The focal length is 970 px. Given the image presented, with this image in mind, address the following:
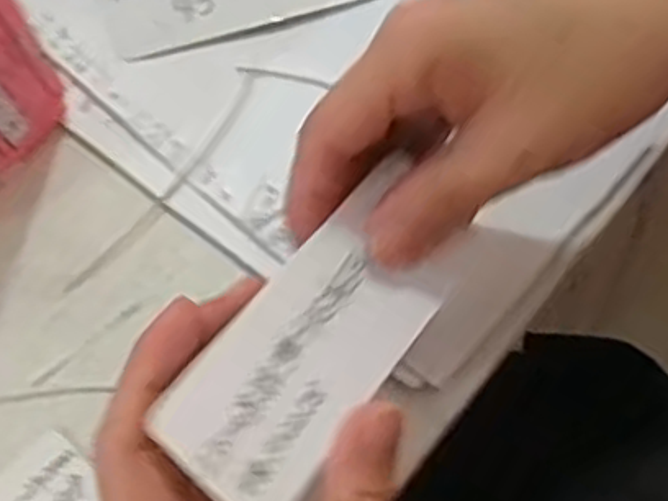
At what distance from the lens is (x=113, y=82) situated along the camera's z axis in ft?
1.202

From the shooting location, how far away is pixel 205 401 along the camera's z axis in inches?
9.92

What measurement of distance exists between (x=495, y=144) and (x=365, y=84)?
38 millimetres

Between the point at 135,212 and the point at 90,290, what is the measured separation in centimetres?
3.2

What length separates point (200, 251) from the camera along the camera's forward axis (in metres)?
0.344

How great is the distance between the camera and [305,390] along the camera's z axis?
0.862 ft

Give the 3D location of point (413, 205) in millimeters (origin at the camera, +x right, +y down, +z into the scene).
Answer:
(22, -12, 266)

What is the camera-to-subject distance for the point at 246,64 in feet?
1.217

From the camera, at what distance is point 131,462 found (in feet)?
0.813

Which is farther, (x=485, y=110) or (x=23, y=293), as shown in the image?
(x=23, y=293)

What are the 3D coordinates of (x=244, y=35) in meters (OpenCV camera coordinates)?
(-0.035, -0.084, 0.374)

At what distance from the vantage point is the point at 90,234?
0.348 meters

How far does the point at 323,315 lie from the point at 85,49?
167 millimetres

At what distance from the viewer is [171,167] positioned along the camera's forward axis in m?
0.356

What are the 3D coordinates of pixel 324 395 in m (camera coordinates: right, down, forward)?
(-0.003, 0.038, 0.264)

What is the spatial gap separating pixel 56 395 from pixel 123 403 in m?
0.084

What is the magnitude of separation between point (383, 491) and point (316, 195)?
7.9cm

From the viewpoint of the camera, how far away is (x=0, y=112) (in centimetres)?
32.5

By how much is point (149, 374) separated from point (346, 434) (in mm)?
53
